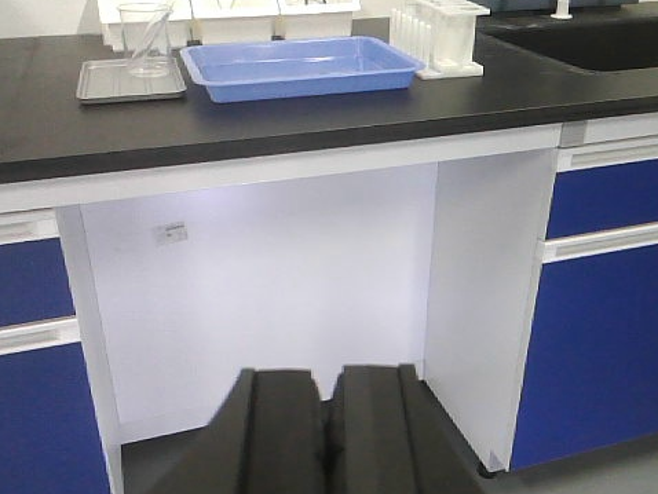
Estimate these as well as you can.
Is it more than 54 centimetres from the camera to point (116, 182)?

yes

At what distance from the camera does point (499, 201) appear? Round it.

112 centimetres

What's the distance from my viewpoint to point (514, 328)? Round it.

114 centimetres

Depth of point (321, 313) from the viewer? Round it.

138 centimetres

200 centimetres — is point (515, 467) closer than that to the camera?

yes

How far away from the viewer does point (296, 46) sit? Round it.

112 centimetres

